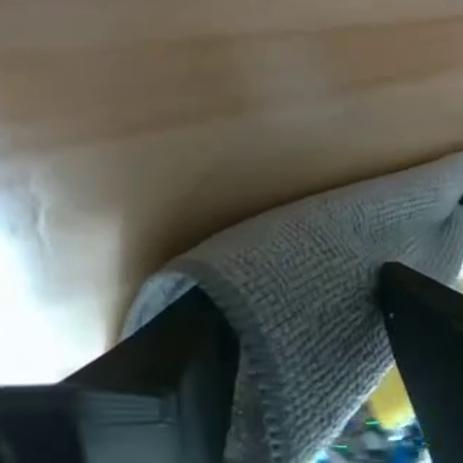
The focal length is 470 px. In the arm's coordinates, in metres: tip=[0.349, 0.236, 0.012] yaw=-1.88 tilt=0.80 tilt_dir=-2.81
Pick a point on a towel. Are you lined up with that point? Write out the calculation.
Towel: pixel (302, 306)
Where the gripper would land if lowered straight down: (325, 284)
Gap right in the image ≈ -0.012 m
Gap up in the image ≈ 0.014 m, after correcting for the viewing angle (in raw pixels, the point is below the landing spot)
Image right, in the arm's axes = (cos(yaw), sin(yaw)) = (cos(-1.88), sin(-1.88)) = (-0.304, -0.953)
Image up, in the arm's axes = (-sin(yaw), cos(yaw)) = (0.953, -0.304)
Move = gap right * image right + gap up * image up = -0.012 * (-0.304, -0.953) + 0.014 * (0.953, -0.304) = (0.017, 0.007) m
Target = tip + move = (0.349, 0.236) + (0.017, 0.007) = (0.366, 0.243) m
Length of the move = sqrt(0.017^2 + 0.007^2) = 0.018 m
Lined up (within 0.02 m)? 0.018 < 0.02, so yes
